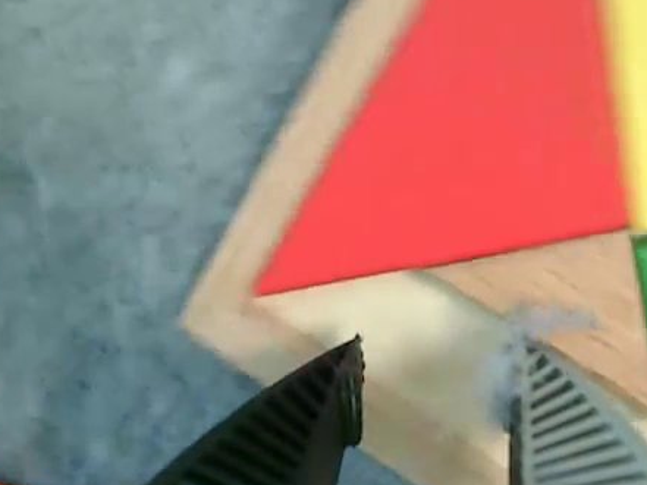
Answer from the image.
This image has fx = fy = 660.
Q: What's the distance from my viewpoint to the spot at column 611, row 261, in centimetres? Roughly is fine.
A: 11 cm
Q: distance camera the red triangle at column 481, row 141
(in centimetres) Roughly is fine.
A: 11 cm
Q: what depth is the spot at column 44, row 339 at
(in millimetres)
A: 156 mm
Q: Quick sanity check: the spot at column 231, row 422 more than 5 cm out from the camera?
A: yes
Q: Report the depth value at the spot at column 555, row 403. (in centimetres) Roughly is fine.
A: 10 cm
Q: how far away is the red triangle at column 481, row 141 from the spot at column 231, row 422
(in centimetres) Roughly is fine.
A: 6 cm
